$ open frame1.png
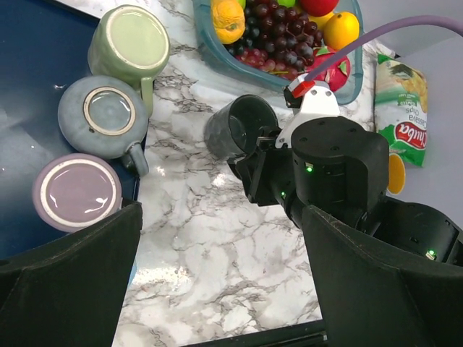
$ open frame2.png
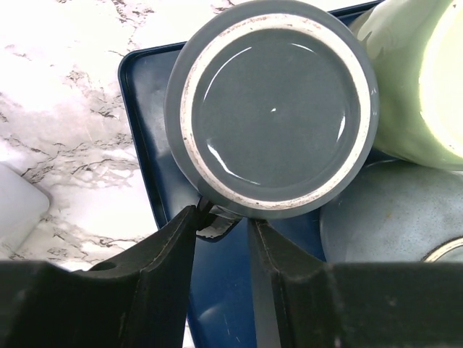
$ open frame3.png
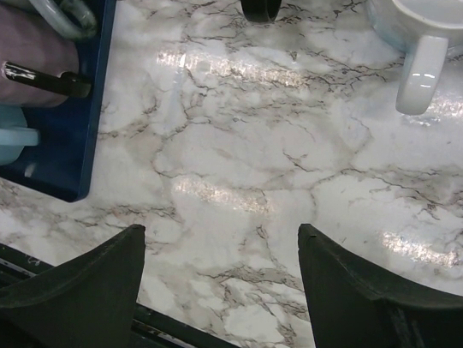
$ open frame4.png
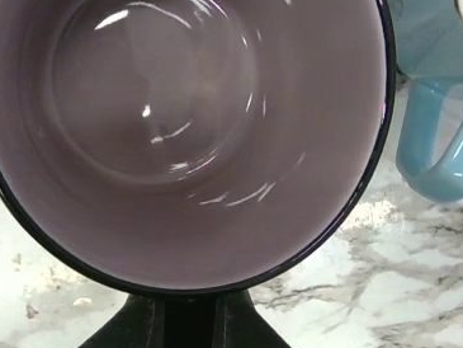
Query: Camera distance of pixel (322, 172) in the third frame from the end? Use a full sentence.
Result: Pixel (322, 172) in the third frame from the end lies at roughly 11.0cm from the camera.
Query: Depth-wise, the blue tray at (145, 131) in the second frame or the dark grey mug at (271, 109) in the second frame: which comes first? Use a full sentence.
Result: Of the two, the blue tray at (145, 131) in the second frame and the dark grey mug at (271, 109) in the second frame, the one nearest the camera is the dark grey mug.
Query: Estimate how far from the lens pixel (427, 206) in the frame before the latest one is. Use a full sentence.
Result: The range from the camera to pixel (427, 206) in the frame before the latest one is 25.6cm.
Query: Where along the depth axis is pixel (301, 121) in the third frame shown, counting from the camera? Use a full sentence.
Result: The photo places pixel (301, 121) in the third frame shown at a depth of 27.7cm.
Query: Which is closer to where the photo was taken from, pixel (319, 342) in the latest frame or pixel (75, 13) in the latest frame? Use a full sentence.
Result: Weighing pixel (319, 342) in the latest frame against pixel (75, 13) in the latest frame for camera distance, the nearer is pixel (75, 13) in the latest frame.
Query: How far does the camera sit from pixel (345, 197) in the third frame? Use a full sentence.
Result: Along the camera's viewing axis, pixel (345, 197) in the third frame is 27.4cm out.
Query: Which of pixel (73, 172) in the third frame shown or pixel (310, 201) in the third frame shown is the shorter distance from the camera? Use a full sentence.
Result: Comparing pixel (73, 172) in the third frame shown and pixel (310, 201) in the third frame shown, the smaller distance from the camera belongs to pixel (310, 201) in the third frame shown.
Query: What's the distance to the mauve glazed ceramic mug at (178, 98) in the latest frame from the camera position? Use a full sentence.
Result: The scene depth at the mauve glazed ceramic mug at (178, 98) in the latest frame is 13.5cm.
